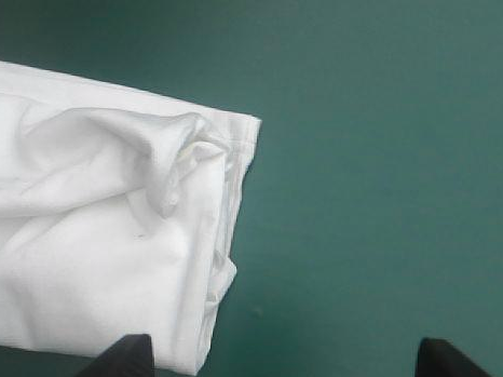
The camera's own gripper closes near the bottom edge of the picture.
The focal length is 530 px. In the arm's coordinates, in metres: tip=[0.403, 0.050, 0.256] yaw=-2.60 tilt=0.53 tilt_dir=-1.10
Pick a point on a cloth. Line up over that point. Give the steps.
Cloth: at (87, 194)
Where the gripper would land: (266, 343)
Gap right in the image: about -0.093 m
Gap up in the image: about 0.074 m
Image right, in the arm's axes = (cos(yaw), sin(yaw)) = (cos(-2.60), sin(-2.60)) = (-0.857, -0.516)
Image up, in the arm's axes = (-sin(yaw), cos(yaw)) = (0.516, -0.857)
Move = gap right * image right + gap up * image up = -0.093 * (-0.857, -0.516) + 0.074 * (0.516, -0.857) = (0.118, -0.015) m
Goal = tip + move = (0.403, 0.050) + (0.118, -0.015) = (0.521, 0.035) m
Distance to move = sqrt(0.118^2 + (-0.015)^2) = 0.119 m
Lined up before moving (within 0.02 m)? 0.119 >= 0.02, so no
